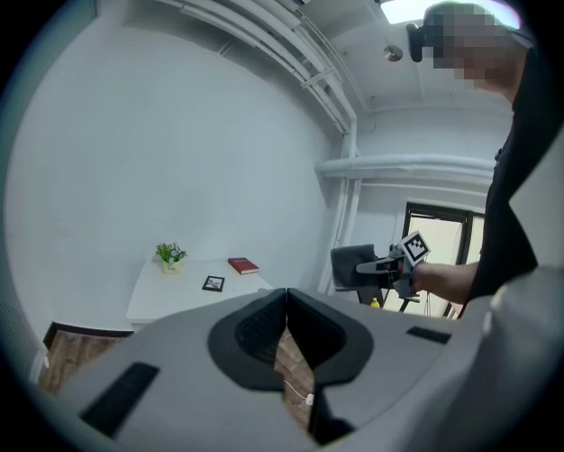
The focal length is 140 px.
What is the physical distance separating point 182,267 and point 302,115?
2.040 m

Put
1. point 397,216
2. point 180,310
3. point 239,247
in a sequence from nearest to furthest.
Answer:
point 180,310 < point 239,247 < point 397,216

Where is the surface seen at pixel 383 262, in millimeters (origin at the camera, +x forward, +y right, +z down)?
(284, 250, 90)

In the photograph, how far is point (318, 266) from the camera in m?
2.081

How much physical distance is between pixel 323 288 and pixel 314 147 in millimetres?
1965

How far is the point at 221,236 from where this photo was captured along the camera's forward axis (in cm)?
109.2

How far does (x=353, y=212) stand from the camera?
1.604 meters

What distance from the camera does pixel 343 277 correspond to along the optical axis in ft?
1.094

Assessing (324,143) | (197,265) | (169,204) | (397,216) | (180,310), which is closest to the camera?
(180,310)

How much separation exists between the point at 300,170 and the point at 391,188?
1.210m

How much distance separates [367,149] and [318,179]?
79.4 centimetres

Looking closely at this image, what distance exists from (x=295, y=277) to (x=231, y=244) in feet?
3.490

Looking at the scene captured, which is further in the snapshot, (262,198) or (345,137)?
(345,137)

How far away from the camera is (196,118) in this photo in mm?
771

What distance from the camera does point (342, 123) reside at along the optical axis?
1.507m

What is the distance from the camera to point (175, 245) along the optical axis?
2.532 feet

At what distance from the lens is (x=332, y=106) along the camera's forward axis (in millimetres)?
1282

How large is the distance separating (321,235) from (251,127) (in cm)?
171.6

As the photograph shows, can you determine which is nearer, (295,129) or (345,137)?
(295,129)

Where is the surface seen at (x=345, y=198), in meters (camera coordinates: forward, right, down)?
(1.694, 0.849, -0.362)

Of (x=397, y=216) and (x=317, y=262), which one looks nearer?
(x=397, y=216)

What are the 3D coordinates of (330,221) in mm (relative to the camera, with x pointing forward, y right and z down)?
(2038, 750, -70)

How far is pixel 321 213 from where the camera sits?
1.983 metres
